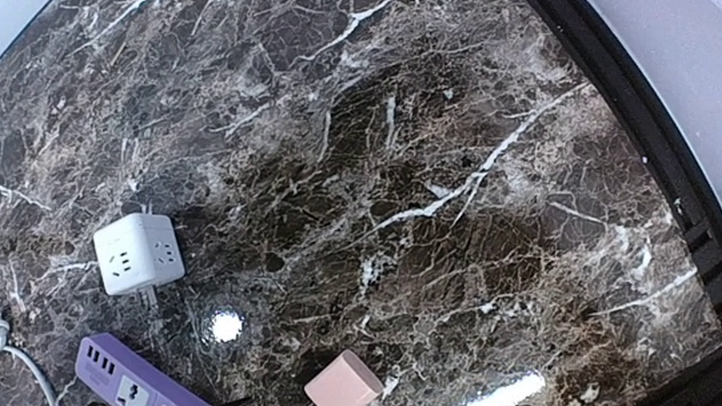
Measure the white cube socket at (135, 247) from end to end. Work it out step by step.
Physical size: about 6.0 cm
Opposite edges: (126, 215), (147, 286)
Size in the image = sqrt((147 - 126)^2 + (286 - 215)^2) = 74 px
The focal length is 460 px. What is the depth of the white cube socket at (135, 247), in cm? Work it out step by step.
Depth = focal length * physical size / size in the image = 460 * 6.0 / 74 = 37.3 cm
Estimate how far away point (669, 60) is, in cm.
27.1
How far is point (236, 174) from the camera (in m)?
0.391
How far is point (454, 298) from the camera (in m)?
0.322
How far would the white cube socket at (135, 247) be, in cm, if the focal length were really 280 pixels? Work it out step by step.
Depth = focal length * physical size / size in the image = 280 * 6.0 / 74 = 22.7 cm
